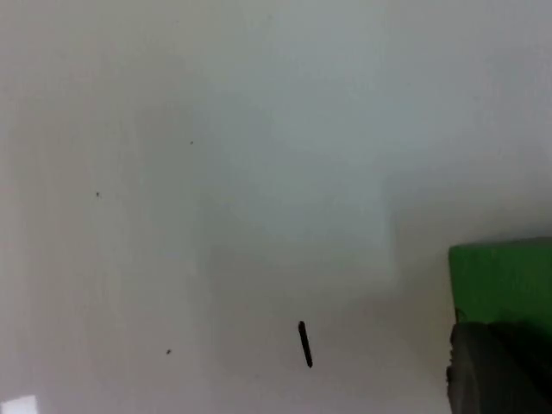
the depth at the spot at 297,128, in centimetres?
15.1 centimetres
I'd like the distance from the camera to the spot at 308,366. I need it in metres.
0.144 metres
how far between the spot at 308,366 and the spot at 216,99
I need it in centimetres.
7.8 centimetres
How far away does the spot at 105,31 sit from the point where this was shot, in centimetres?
14.7 centimetres
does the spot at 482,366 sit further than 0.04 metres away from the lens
yes
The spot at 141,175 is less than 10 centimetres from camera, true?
no
